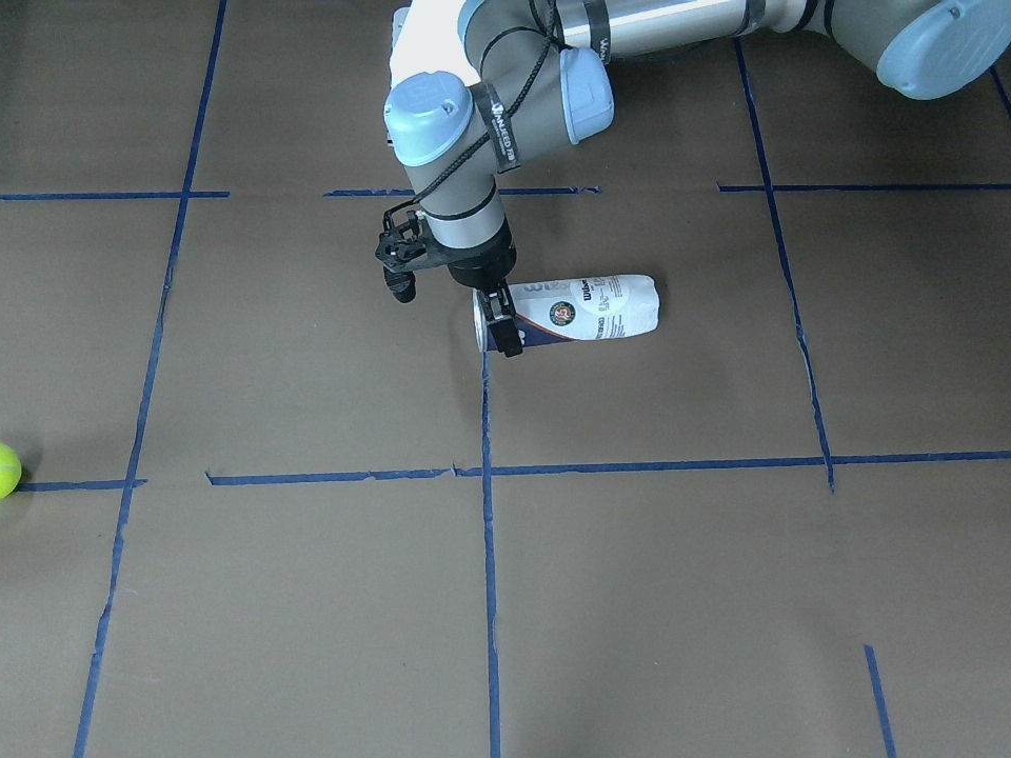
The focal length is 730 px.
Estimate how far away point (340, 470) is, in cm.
82.8
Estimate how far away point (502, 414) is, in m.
0.86
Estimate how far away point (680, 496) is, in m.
0.83
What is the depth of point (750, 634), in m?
0.77
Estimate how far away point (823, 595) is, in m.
0.79
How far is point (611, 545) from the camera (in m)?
0.81
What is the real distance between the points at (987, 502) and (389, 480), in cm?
69.2
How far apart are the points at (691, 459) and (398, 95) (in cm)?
50.4
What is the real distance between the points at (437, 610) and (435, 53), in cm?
74.9
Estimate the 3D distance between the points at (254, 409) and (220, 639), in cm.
25.5
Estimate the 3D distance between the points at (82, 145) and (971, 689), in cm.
127.7
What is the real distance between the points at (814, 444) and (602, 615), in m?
0.33
